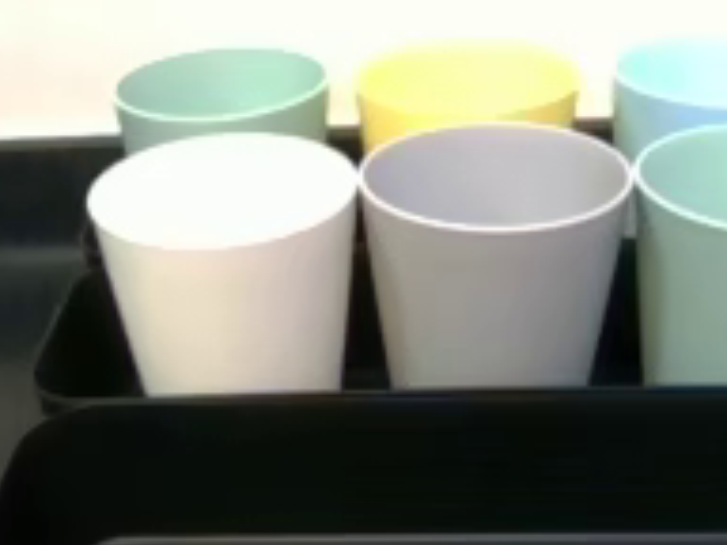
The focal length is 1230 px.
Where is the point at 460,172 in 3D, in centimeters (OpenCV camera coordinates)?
(2.7, -2.8, 35.8)

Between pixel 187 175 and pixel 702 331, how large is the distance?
0.152m

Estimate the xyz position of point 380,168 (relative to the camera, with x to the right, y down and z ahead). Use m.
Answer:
(0.004, -0.028, 0.348)

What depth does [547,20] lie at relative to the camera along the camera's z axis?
46.8 cm

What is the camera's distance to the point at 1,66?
48.1 centimetres

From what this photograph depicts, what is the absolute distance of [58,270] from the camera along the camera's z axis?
1.599 feet

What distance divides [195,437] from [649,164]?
0.145 meters

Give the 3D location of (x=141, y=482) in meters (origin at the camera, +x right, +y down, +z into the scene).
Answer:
(-0.061, 0.058, 0.331)

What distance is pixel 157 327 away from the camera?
1.090 ft

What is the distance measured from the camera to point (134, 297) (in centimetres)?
33.3

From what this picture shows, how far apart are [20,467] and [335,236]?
0.339ft

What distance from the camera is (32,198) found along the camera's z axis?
492 millimetres

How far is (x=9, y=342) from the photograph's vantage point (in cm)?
44.1

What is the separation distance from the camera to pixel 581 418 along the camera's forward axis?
12.44 inches

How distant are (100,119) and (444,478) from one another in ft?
0.773

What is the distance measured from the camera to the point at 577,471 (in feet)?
1.058
